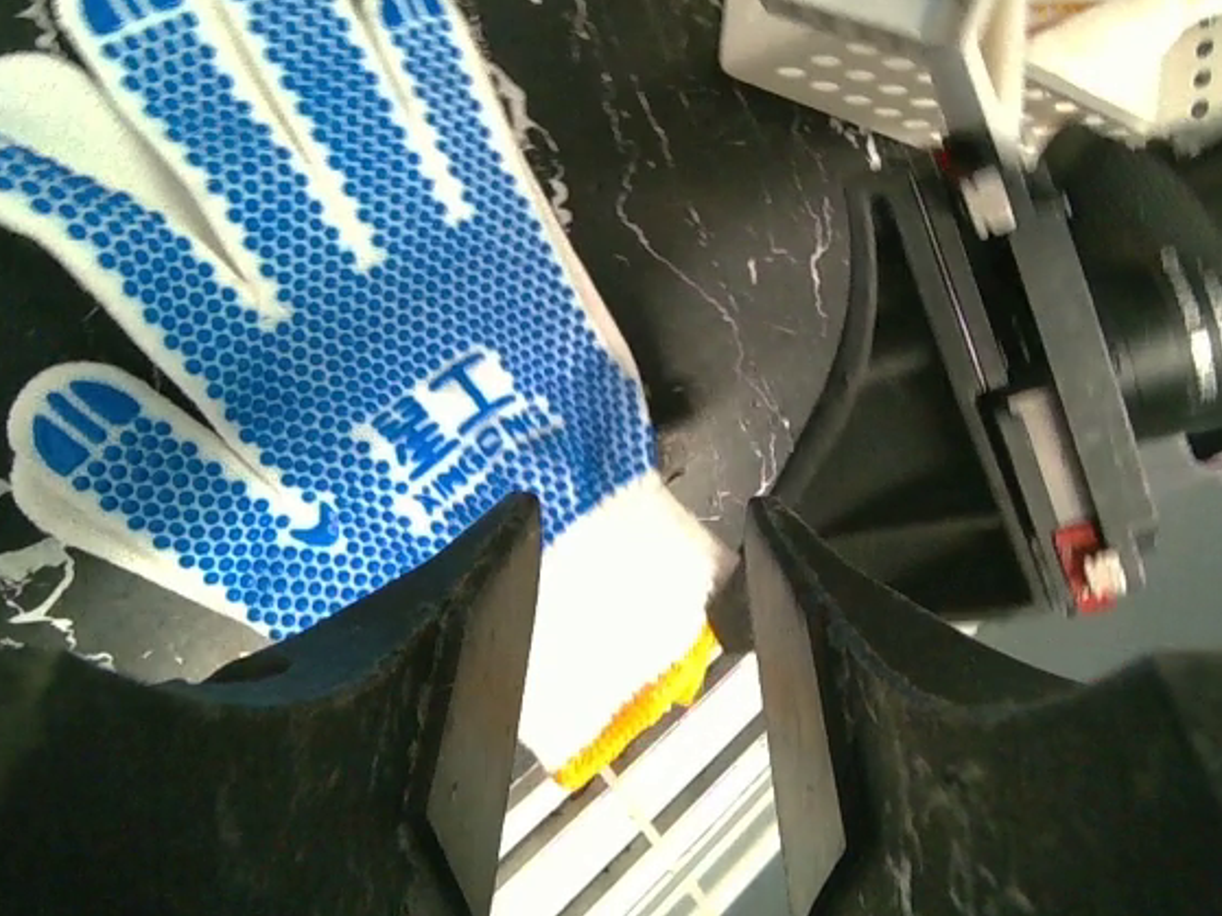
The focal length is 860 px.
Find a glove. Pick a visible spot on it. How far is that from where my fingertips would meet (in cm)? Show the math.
Where the fingertips would meet: pixel (641, 513), depth ≈ 14.9 cm
Glove: pixel (285, 184), depth ≈ 20.5 cm
Ahead = object depth - fingertip depth = 20.5 - 14.9 = 5.6 cm
Right of the fingertips ≈ -8.6 cm
Down from the fingertips ≈ -7.2 cm
Straight-line distance = √(ahead² + right² + down²) = √(5.6² + (-8.6)² + (-7.2)²) = 12.5 cm
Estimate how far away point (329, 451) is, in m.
0.209
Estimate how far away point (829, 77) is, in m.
0.266
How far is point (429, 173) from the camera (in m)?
0.222
